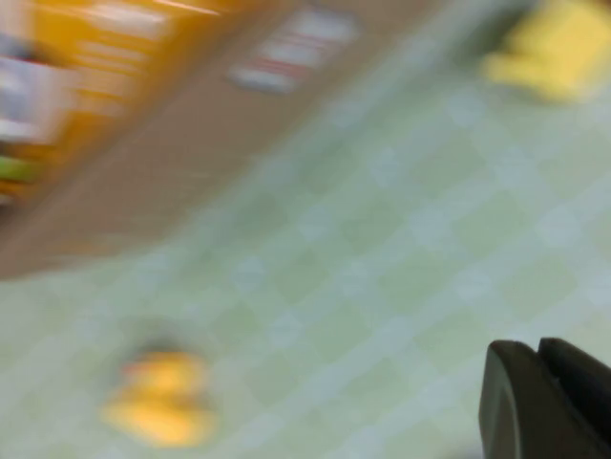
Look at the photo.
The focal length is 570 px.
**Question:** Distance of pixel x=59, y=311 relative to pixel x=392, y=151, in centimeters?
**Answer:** 23.6

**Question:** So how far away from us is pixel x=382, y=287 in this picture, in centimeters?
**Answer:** 31.5

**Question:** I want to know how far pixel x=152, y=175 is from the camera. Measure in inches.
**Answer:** 9.0

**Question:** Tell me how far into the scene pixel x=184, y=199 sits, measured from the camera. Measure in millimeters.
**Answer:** 285

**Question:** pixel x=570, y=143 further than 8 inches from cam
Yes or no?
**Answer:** yes

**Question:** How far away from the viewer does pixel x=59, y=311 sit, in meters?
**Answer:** 0.377

